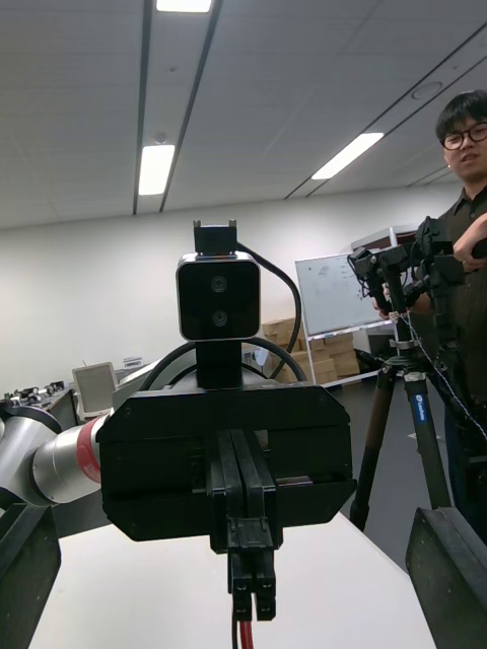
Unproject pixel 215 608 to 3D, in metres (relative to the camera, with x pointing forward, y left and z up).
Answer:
(0.649, 0.037, -0.467)

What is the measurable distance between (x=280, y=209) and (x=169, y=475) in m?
5.724

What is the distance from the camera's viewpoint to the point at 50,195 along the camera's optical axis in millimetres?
4143

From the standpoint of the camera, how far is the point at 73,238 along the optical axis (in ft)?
16.332

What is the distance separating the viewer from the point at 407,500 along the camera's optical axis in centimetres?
227.0

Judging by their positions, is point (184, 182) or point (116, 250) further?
point (116, 250)

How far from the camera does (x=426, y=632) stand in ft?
1.771

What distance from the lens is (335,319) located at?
4.819 m

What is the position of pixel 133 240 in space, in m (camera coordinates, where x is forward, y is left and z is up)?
(5.137, 1.346, 1.094)

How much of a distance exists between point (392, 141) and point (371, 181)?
48.73 inches

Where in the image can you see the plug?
[253, 586]

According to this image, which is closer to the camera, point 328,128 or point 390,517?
point 390,517

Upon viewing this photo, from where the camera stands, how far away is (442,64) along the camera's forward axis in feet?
9.974

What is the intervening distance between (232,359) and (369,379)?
208.11 inches

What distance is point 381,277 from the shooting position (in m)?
0.971

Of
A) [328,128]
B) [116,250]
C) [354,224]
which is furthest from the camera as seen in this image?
[354,224]

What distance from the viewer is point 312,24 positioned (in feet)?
7.877

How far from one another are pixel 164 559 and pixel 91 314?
4.411 metres
